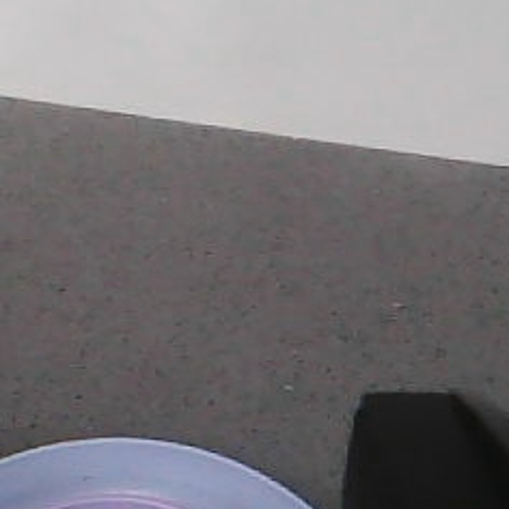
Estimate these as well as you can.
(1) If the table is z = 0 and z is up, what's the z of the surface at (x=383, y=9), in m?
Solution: 0.097 m.
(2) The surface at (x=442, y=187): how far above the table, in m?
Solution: 0.000 m.
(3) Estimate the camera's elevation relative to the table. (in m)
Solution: 0.386 m.
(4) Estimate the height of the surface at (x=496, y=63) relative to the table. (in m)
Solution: 0.069 m.
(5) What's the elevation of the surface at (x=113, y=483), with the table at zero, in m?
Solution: 0.019 m.
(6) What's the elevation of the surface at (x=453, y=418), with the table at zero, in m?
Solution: 0.301 m.
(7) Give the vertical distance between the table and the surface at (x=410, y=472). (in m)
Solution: 0.302 m.
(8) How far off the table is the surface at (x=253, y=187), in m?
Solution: 0.000 m.
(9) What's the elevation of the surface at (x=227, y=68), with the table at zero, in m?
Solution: 0.045 m.
